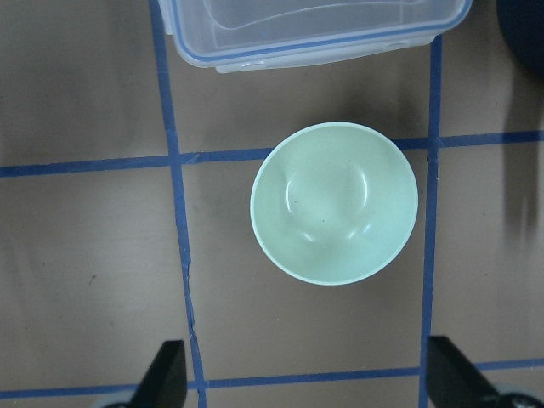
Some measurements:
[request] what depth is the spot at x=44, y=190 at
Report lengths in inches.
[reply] 14.5 in
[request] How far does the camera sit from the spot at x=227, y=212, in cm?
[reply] 37.6 cm
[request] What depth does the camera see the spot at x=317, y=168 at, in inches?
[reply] 14.2 in
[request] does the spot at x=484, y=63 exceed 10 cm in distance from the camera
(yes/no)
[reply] Yes
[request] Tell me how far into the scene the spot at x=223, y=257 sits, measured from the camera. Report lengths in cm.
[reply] 38.7 cm
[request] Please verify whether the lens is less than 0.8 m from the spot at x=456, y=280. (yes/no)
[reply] Yes
